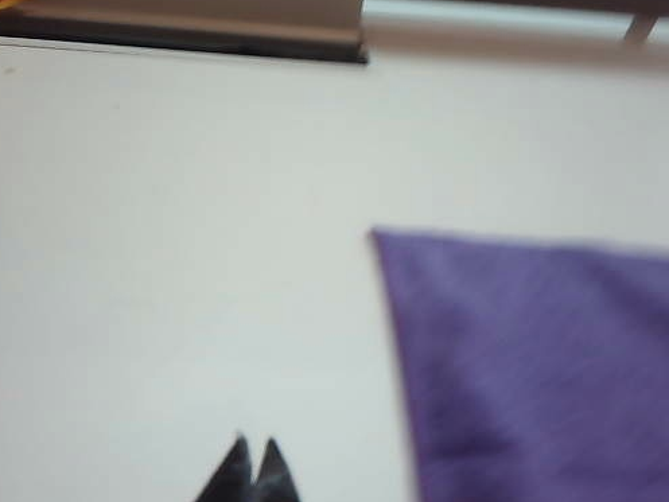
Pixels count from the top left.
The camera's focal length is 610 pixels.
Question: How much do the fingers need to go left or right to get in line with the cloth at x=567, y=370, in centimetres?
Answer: 12.2 cm right

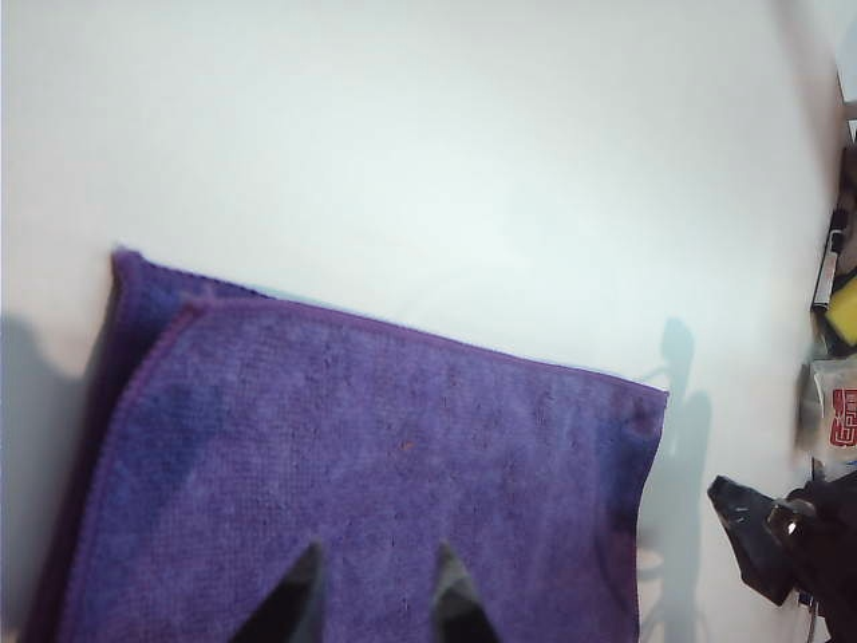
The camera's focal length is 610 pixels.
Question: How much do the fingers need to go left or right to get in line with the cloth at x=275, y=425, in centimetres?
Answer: 3.4 cm left

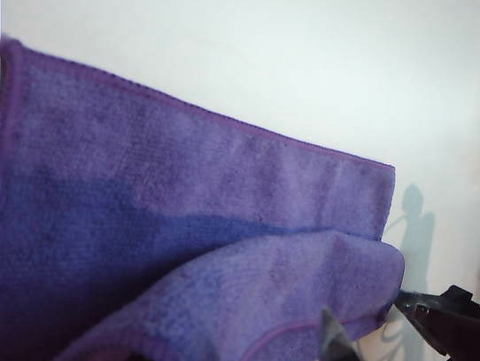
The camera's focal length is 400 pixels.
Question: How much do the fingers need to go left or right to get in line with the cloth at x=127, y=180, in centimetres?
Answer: 5.3 cm left

